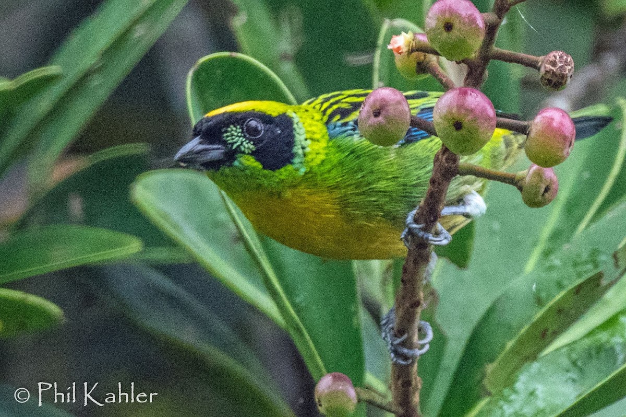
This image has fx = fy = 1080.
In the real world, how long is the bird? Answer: Around 120 mm
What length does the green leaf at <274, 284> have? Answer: Around 91 mm
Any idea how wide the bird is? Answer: Around 46 mm
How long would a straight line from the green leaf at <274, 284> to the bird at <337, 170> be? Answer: Around 45 mm
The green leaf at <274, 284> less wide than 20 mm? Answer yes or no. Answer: No
